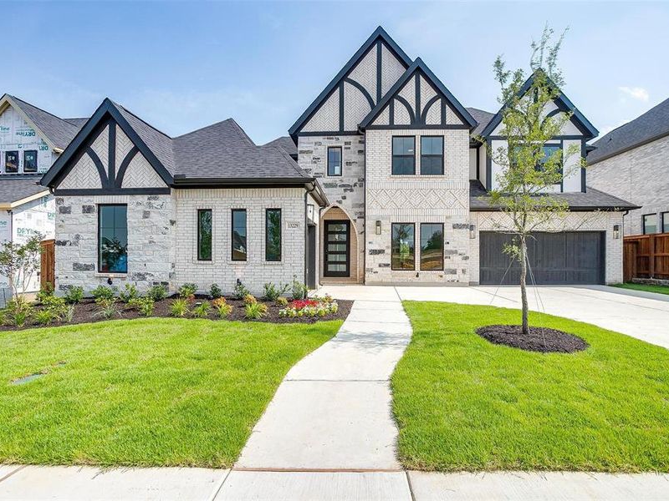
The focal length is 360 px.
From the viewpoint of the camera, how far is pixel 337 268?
1677 cm

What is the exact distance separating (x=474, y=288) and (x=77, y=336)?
12636mm

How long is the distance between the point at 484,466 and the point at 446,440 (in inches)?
14.3

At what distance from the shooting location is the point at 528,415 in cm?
342

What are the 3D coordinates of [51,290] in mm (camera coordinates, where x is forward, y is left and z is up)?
(10704, 8442, -1184)

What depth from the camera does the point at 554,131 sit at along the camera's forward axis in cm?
600

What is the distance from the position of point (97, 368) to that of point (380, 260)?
36.7ft

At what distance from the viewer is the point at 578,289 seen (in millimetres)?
13733

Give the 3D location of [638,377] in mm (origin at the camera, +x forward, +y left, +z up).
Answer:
(4406, -3736, -1568)

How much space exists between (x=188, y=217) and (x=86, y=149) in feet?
11.9

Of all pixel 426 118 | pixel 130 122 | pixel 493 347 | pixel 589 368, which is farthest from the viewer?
pixel 426 118

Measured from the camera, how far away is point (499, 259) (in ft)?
49.5

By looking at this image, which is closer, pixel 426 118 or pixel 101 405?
pixel 101 405

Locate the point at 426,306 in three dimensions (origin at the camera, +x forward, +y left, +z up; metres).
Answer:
(9.68, -2.47, -1.50)

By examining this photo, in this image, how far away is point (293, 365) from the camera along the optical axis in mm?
5044

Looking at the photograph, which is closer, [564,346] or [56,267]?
[564,346]

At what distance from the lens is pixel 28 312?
846 centimetres

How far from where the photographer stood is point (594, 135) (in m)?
15.6

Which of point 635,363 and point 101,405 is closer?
point 101,405

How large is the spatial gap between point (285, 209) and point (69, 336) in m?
6.05

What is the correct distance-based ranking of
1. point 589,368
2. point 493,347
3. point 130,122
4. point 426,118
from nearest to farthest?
point 589,368 → point 493,347 → point 130,122 → point 426,118

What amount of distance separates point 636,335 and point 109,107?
13782mm

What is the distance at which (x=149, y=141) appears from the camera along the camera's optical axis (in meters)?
10.8
